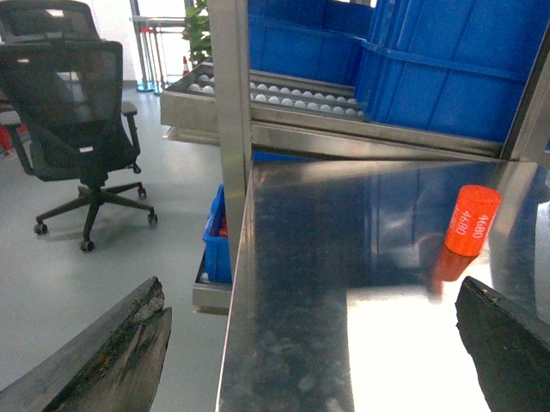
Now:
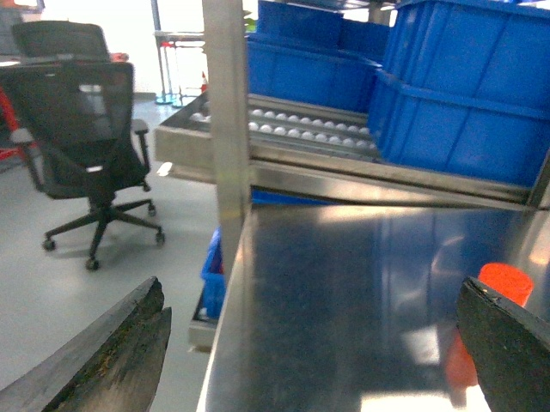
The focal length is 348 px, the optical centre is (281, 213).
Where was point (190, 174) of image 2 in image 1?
[193, 137]
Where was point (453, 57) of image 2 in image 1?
[433, 23]
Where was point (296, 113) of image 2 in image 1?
[287, 86]
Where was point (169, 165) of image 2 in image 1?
[173, 129]
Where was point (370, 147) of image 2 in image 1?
[358, 114]
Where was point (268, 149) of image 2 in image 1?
[267, 111]
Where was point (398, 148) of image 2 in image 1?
[385, 109]
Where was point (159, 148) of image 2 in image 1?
[164, 112]
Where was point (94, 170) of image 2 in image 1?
[86, 150]
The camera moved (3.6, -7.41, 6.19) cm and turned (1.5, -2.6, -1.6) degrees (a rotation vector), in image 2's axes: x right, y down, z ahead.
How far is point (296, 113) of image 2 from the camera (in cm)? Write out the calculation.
Same point in image 1: (287, 86)
Lens distortion: small
Corrected for the turn = (287, 86) rotated by (-1.5, 2.6, 1.6) degrees = (306, 96)
Shift in y = 96 - 113 = -17 px
Pixels from centre = 96 - 213 = -117 px
Depth = (focal length × move down - pixels from centre × move ahead) / shift = (348 × (-7.41) - (-117) × 6.19) / (-17) = (-2578.68 - (-724.23)) / (-17) = -1854.45 / (-17) = 109.1 cm
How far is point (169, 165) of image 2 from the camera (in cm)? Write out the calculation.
Same point in image 1: (173, 129)
Lens distortion: small
Corrected for the turn = (173, 129) rotated by (-1.5, 2.6, 1.6) degrees = (193, 137)
Shift in y = 137 - 165 = -28 px
Pixels from centre = 137 - 213 = -76 px
Depth = (focal length × move down - pixels from centre × move ahead) / shift = (348 × (-7.41) - (-76) × 6.19) / (-28) = (-2578.68 - (-470.44)) / (-28) = -2108.24 / (-28) = 75.3 cm
